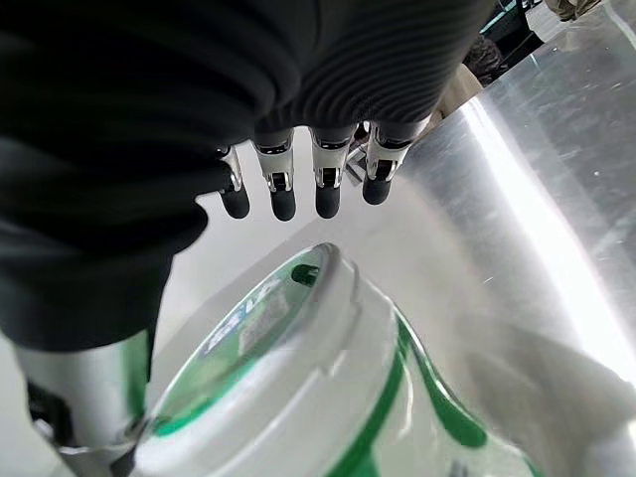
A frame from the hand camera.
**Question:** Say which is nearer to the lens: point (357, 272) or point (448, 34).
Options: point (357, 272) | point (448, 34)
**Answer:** point (448, 34)

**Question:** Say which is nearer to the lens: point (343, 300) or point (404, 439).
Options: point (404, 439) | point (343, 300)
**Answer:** point (404, 439)

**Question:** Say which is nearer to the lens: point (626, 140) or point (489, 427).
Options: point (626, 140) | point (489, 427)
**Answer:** point (489, 427)

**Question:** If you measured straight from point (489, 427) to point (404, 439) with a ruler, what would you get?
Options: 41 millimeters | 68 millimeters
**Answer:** 41 millimeters

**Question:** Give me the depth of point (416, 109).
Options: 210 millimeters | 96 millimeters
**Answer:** 96 millimeters

